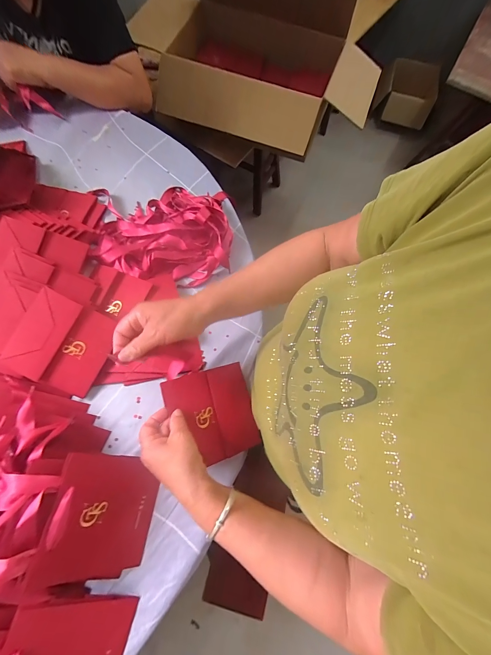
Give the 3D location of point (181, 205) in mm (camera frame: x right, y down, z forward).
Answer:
(-141, -273, 593)

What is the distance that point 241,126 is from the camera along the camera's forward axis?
123.5 centimetres

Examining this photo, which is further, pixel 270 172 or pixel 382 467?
pixel 270 172

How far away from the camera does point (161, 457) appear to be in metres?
0.323

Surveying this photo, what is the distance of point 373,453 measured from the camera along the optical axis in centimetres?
19.2

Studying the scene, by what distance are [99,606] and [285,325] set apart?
1.448 feet

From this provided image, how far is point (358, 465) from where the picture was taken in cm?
19.7

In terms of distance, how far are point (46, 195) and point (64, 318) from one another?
14.50 inches

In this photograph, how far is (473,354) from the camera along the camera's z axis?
159mm

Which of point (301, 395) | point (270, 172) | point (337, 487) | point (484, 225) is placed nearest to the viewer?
point (484, 225)

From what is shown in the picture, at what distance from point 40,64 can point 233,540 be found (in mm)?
1023

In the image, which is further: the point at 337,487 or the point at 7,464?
the point at 7,464

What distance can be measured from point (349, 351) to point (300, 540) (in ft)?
0.713

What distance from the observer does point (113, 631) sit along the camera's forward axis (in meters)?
0.352

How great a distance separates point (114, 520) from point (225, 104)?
144.1cm

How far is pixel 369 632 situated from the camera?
0.234 metres

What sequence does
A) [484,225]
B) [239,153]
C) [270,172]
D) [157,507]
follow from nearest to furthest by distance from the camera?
[484,225] → [157,507] → [239,153] → [270,172]

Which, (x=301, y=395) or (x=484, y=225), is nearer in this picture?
(x=484, y=225)

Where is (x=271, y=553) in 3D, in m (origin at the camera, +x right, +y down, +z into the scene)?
(0.027, 0.235, 0.277)

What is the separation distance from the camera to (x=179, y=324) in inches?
12.90

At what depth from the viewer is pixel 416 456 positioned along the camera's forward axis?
0.172m

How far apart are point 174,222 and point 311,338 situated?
0.449m

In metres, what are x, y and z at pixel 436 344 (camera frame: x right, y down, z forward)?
(0.126, 0.011, 0.175)
